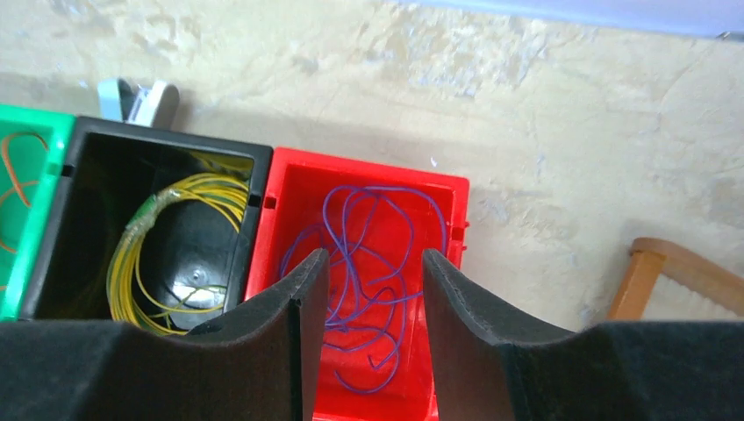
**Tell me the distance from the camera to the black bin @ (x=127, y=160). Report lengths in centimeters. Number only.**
26.0

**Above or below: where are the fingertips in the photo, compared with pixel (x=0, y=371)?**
above

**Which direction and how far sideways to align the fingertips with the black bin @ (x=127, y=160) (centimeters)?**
17.2 to the left

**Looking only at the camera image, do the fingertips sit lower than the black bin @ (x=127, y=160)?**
yes

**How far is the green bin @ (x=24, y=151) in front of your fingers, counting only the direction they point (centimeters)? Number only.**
13.9

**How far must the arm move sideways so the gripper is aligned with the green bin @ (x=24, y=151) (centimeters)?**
27.2 to the left

